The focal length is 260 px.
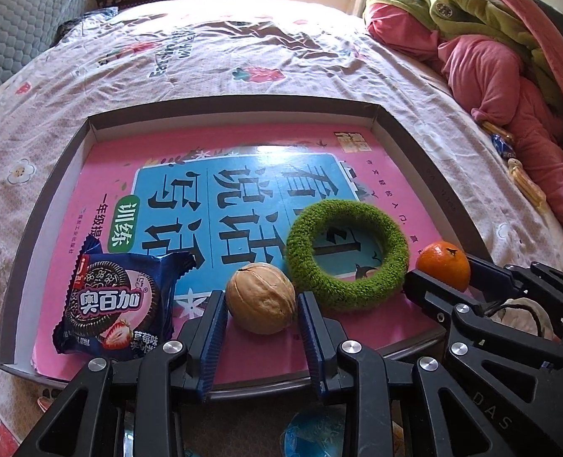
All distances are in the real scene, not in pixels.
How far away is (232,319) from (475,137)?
419 millimetres

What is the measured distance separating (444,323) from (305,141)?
184mm

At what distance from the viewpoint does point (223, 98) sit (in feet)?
0.691

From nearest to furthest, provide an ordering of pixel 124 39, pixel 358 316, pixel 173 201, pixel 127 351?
pixel 127 351, pixel 358 316, pixel 173 201, pixel 124 39

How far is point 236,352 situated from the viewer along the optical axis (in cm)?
11.5

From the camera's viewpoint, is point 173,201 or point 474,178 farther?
point 474,178

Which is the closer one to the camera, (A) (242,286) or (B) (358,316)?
(A) (242,286)

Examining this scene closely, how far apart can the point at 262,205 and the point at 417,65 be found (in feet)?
2.438

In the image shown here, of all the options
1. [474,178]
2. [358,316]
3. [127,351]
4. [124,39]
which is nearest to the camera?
[127,351]

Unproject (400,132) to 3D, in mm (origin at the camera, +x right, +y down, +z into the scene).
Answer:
(118, -93, 222)

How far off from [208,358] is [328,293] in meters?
0.067

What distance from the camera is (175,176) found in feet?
0.592

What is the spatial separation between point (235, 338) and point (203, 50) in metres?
0.433

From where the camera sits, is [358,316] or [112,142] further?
[112,142]

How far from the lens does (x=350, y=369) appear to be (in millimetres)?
70

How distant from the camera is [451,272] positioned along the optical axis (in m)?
0.123

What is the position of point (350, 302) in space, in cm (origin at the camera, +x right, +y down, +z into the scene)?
(3.4, 3.6, 12.1)

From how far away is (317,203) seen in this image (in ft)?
0.508

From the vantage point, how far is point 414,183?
0.676 feet

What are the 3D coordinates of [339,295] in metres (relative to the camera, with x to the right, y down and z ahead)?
(0.029, 0.033, 0.122)

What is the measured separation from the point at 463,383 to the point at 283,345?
8.7cm

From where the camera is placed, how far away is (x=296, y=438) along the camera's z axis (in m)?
0.071

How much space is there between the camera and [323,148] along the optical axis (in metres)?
0.222
